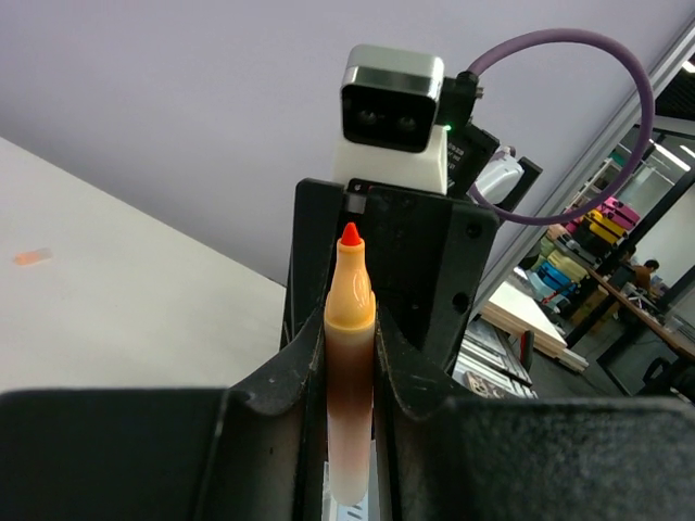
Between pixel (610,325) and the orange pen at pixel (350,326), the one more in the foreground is the orange pen at pixel (350,326).
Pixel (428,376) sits 0.090 m from the camera.
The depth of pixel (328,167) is 0.756 m.
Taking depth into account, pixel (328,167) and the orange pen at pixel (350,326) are 0.667 m apart.
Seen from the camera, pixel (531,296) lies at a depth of 1.409 m.
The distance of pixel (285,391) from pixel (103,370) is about 0.450 m.
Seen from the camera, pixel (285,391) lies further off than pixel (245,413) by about 0.039 m.
